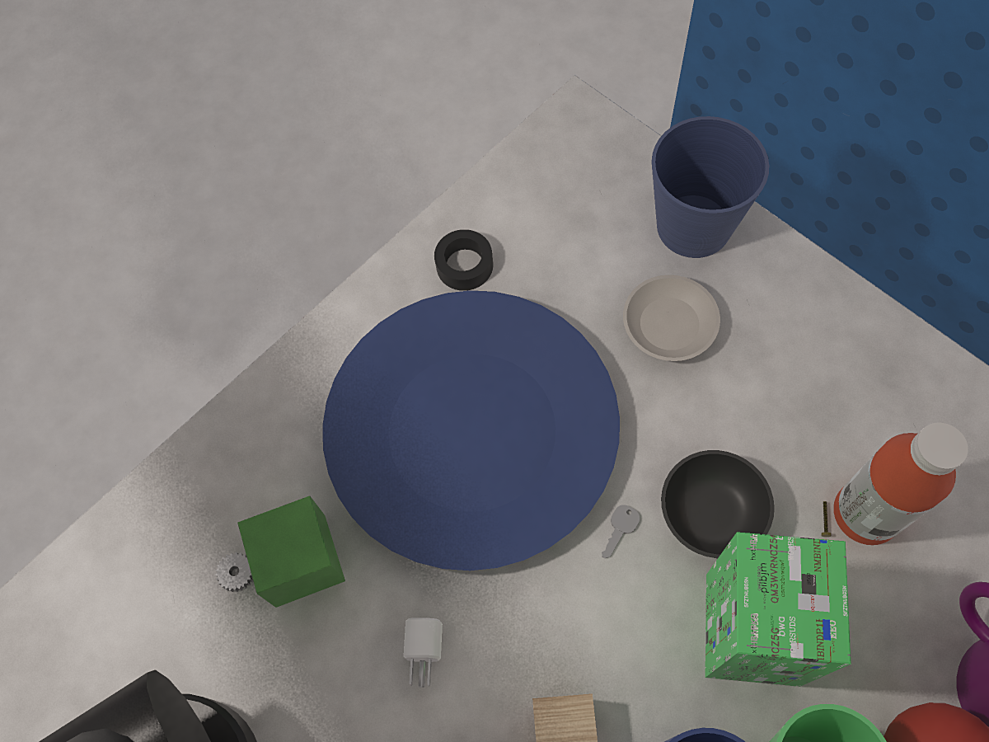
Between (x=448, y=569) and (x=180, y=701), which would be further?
(x=448, y=569)

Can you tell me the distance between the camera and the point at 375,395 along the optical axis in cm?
78.9

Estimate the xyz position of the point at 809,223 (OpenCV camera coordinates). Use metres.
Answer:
(0.379, -0.177, 1.177)

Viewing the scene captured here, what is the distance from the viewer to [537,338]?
31.44 inches

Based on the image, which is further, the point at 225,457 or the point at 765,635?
the point at 225,457

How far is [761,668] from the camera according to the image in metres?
0.630

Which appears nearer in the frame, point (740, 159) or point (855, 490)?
point (855, 490)

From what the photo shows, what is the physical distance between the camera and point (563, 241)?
2.790ft

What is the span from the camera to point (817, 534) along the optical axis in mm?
738

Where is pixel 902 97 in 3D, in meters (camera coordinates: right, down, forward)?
(0.390, -0.261, 0.934)

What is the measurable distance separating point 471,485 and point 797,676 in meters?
0.271

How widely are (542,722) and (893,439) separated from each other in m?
0.301

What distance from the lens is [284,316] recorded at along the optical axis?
181.0cm

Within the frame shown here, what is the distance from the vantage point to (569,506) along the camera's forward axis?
73.7 centimetres

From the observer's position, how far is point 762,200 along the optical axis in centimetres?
121.3

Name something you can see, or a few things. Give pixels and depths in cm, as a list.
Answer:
- plug (422, 645): 69.2 cm
- bowl (671, 317): 81.1 cm

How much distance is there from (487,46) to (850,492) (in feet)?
5.143

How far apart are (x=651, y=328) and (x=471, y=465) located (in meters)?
0.188
